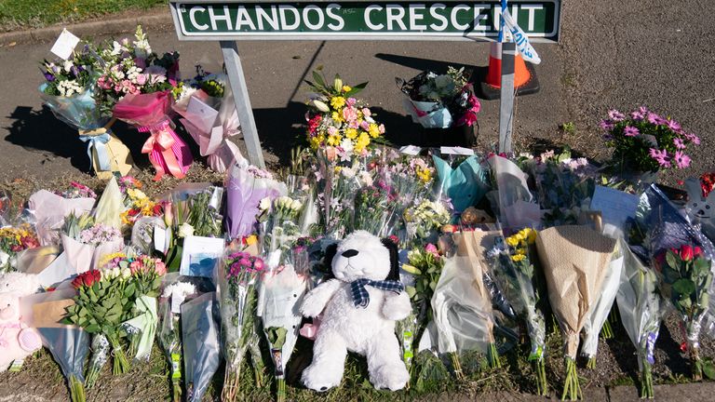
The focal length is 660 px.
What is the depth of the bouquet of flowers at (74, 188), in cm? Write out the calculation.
Edges: (56, 193), (95, 193)
True size: about 27.8 cm
Size in pixels = 95 - 56 = 39 px
Depth = focal length * true size / size in pixels = 660 * 27.8 / 39 = 470.5 cm
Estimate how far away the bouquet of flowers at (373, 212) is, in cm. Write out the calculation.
Edges: (381, 180), (381, 237)
True size: about 33.9 cm
Size in pixels = 237 - 180 = 57 px
Depth = focal length * true size / size in pixels = 660 * 33.9 / 57 = 392.5 cm
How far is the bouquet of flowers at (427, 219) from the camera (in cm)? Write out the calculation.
Edges: (403, 217), (451, 217)
True size: about 29.2 cm
Size in pixels = 451 - 403 = 48 px
Depth = focal length * true size / size in pixels = 660 * 29.2 / 48 = 401.5 cm
